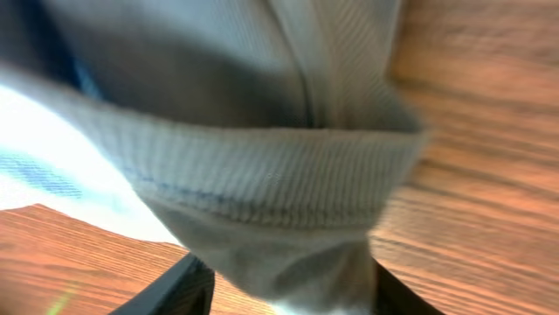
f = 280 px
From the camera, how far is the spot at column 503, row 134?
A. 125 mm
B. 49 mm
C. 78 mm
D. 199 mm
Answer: C.
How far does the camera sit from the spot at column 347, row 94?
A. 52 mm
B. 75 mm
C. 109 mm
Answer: B.
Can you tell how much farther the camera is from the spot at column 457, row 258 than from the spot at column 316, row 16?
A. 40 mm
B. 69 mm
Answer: A.
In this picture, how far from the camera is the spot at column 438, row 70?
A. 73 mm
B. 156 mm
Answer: A.
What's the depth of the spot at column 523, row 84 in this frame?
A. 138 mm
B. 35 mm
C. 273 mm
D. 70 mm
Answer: D.
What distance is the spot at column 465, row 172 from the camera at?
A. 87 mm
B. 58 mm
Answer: A.
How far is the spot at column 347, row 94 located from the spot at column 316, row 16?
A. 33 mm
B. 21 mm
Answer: B.
